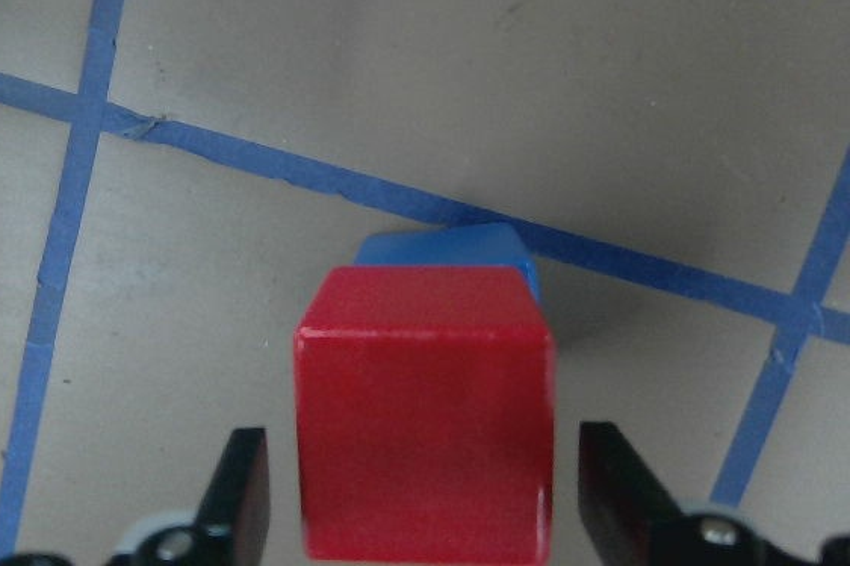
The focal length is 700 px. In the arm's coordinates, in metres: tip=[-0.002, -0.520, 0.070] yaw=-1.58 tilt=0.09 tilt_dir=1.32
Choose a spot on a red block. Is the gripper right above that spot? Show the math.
Red block: at (425, 406)
Where the gripper would land: (420, 456)
Gap right in the picture ≈ 0.002 m
Gap up in the picture ≈ 0.021 m
Picture right, in the arm's axes = (cos(yaw), sin(yaw)) = (cos(-1.58), sin(-1.58)) = (-0.009, -1.000)
Picture up, in the arm's axes = (-sin(yaw), cos(yaw)) = (1.000, -0.009)
Move = gap right × picture right + gap up × picture up = 0.002 × (-0.009, -1.000) + 0.021 × (1.000, -0.009) = (0.021, -0.002) m
Target = tip + move = (-0.002, -0.520) + (0.021, -0.002) = (0.019, -0.522) m
Distance to move = √(0.021² + (-0.002)²) = 0.021 m
Lined up (within 0.02 m)? 0.021 ≥ 0.02, so no
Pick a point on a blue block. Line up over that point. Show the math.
Blue block: at (451, 251)
Where the gripper would land: (420, 456)
Gap right in the picture ≈ 0.009 m
Gap up in the picture ≈ 0.041 m
Picture right, in the arm's axes = (cos(yaw), sin(yaw)) = (cos(-1.58), sin(-1.58)) = (-0.009, -1.000)
Picture up, in the arm's axes = (-sin(yaw), cos(yaw)) = (1.000, -0.009)
Move = gap right × picture right + gap up × picture up = 0.009 × (-0.009, -1.000) + 0.041 × (1.000, -0.009) = (0.041, -0.009) m
Target = tip + move = (-0.002, -0.520) + (0.041, -0.009) = (0.039, -0.529) m
Distance to move = √(0.041² + (-0.009)²) = 0.042 m
Lined up before the move (within 0.02 m)? 0.042 ≥ 0.02, so no
